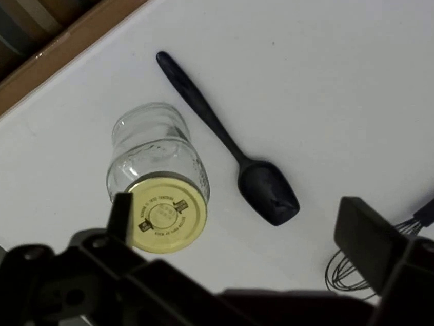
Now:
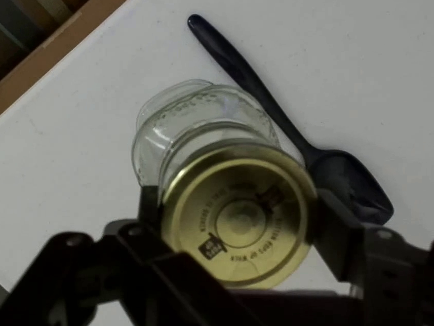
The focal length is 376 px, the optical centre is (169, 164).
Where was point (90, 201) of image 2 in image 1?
[71, 186]
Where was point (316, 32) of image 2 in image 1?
[257, 71]
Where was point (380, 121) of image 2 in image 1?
[300, 140]
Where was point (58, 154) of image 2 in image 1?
[47, 150]
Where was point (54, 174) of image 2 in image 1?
[43, 164]
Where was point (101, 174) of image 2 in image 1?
[81, 167]
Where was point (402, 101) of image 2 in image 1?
[318, 127]
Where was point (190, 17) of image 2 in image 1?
[159, 53]
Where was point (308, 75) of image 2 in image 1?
[248, 103]
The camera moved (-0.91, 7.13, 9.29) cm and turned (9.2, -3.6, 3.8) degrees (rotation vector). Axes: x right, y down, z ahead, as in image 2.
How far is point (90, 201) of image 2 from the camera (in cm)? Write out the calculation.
In image 1: (71, 186)
Lens distortion: small
With the camera's turn undone = (71, 186) rotated by (-9.2, 3.6, -3.8) degrees = (98, 253)
Shift in y = 253 - 201 = 52 px
Pixels from centre = 253 - 164 = 89 px
Depth = (focal length * move down - pixels from centre * move ahead) / shift = (376 * 7.13 - 89 * 9.29) / 52 = (2680.88 - 826.81) / 52 = 1854.07 / 52 = 35.7 cm
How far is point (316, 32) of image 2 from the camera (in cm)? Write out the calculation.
In image 1: (257, 71)
Lens distortion: small
With the camera's turn undone = (257, 71) rotated by (-9.2, 3.6, -3.8) degrees = (275, 126)
Shift in y = 126 - 32 = 94 px
Pixels from centre = 126 - 164 = -38 px
Depth = (focal length * move down - pixels from centre * move ahead) / shift = (376 * 7.13 - (-38) * 9.29) / 94 = (2680.88 - (-353.02)) / 94 = 3033.9 / 94 = 32.3 cm
